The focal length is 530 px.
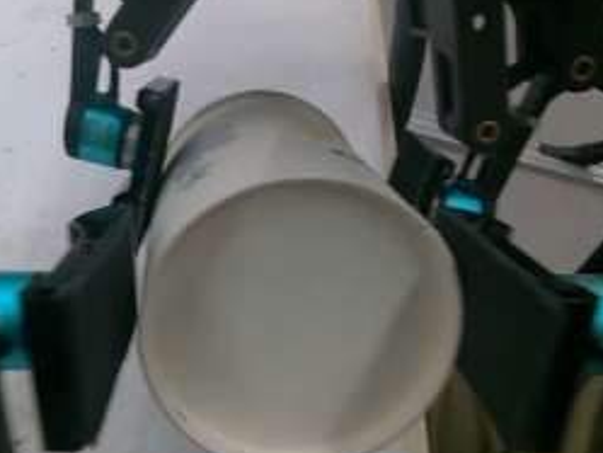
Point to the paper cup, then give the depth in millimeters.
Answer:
(301, 311), 84 millimeters

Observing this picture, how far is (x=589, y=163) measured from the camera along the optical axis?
1232 mm

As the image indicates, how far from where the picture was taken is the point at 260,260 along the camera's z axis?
8.1cm

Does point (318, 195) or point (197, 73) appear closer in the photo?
point (318, 195)

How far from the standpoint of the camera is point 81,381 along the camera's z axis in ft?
0.24

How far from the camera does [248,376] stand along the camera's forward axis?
8.5 centimetres

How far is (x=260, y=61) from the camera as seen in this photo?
0.33m

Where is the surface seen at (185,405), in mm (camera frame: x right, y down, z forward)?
(-19, 30, 85)

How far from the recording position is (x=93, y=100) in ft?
0.39

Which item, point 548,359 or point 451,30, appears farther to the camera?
point 451,30

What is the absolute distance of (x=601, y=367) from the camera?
3.04 inches

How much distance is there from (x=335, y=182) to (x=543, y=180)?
125.1cm

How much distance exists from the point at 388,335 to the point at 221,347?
27 millimetres

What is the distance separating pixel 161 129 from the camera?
127 millimetres

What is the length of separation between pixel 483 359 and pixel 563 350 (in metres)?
0.02

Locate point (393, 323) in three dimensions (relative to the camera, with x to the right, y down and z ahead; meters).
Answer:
(0.014, 0.016, 0.086)

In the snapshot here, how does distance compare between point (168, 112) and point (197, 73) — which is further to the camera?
point (197, 73)

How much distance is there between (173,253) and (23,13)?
0.30 m
